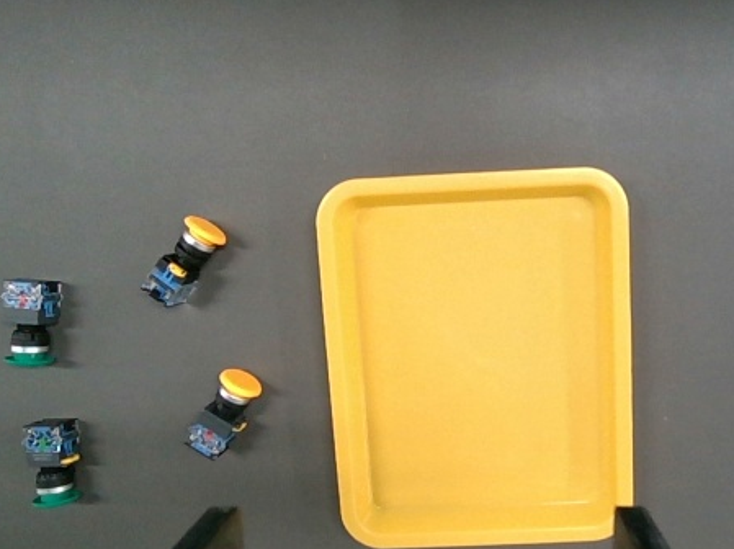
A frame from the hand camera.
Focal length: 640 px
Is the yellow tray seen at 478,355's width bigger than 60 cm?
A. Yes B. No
B. No
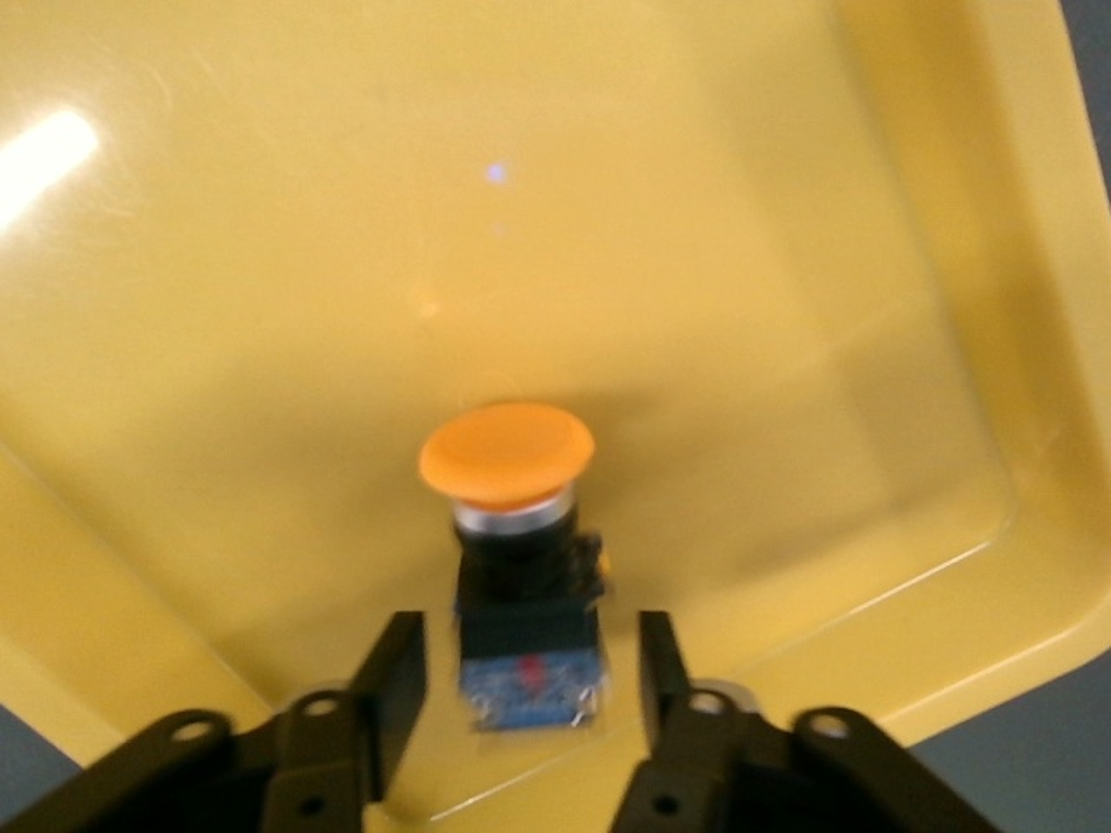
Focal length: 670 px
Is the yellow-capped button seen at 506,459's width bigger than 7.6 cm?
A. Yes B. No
B. No
